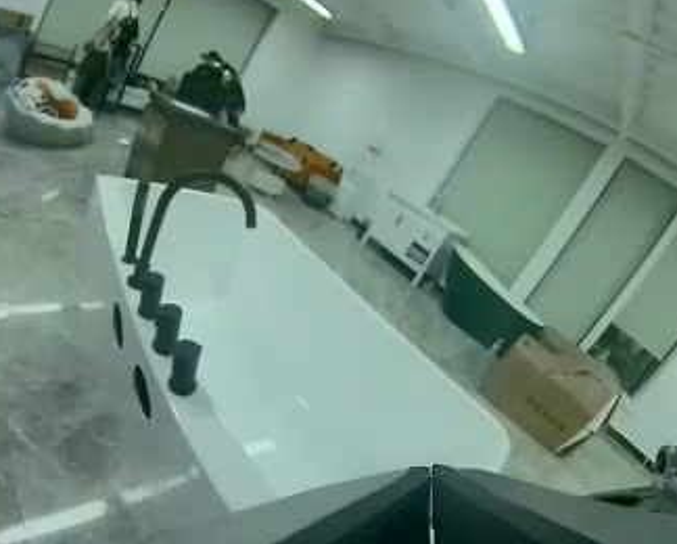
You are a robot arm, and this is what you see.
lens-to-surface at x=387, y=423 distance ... 1.0 m
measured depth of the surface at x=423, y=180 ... 4.1 m
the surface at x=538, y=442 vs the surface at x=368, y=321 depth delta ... 0.6 m
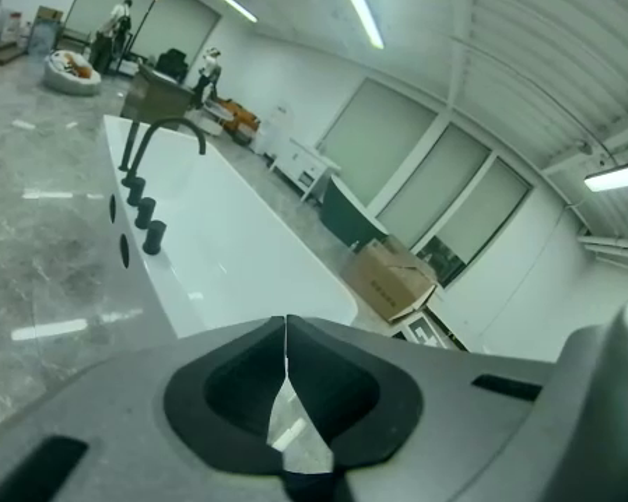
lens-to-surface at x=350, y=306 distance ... 0.9 m
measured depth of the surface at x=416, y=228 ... 3.4 m
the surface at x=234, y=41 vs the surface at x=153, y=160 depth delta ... 2.8 m
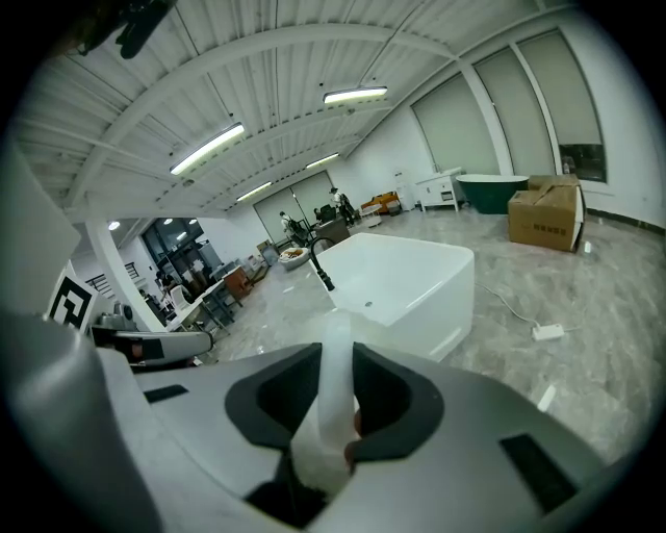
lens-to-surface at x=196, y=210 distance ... 3.5 m
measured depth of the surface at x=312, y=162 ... 4.5 m
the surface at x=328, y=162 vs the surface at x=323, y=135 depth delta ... 2.5 m
